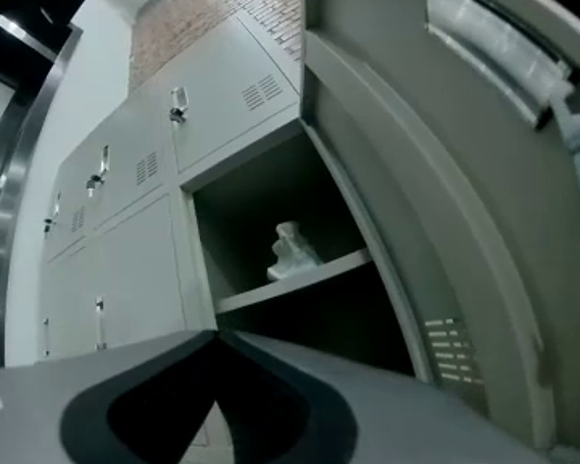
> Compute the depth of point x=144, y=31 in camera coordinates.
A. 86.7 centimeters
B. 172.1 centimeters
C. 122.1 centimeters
B. 172.1 centimeters
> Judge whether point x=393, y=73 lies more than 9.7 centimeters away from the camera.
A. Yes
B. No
A. Yes
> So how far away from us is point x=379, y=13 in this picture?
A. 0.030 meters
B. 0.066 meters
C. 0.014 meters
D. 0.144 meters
D. 0.144 meters
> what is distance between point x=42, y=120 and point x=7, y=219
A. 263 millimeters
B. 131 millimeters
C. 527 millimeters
C. 527 millimeters
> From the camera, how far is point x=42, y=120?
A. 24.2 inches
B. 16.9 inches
A. 24.2 inches
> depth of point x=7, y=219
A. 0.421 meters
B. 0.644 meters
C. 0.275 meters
A. 0.421 meters
